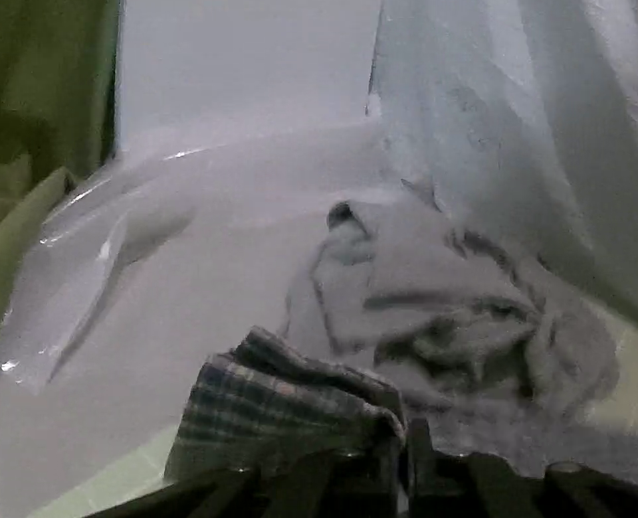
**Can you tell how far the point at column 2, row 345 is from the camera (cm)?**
~31.1 cm

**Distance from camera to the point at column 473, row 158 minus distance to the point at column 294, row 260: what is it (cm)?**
~13.3 cm

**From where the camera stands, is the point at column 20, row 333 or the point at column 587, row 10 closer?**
The point at column 20, row 333

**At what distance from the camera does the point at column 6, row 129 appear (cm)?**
~42.0 cm

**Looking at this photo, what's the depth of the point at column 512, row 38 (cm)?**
~50.8 cm

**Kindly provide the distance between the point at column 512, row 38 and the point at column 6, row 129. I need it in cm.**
~55.8 cm

